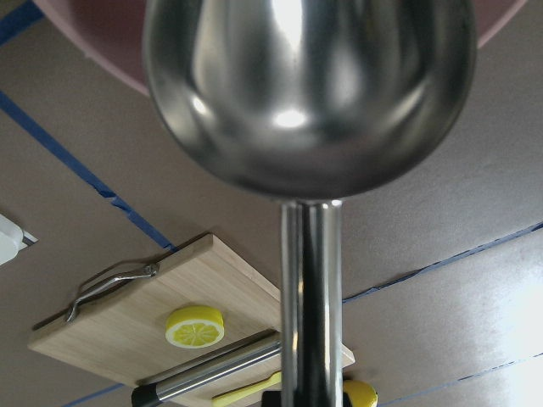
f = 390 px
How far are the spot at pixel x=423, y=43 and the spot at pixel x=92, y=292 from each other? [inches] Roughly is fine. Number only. 14
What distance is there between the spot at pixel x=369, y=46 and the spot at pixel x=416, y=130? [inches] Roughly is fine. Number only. 1
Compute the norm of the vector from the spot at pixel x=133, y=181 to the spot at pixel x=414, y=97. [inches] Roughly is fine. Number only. 9
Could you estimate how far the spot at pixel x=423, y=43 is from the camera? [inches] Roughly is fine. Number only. 4
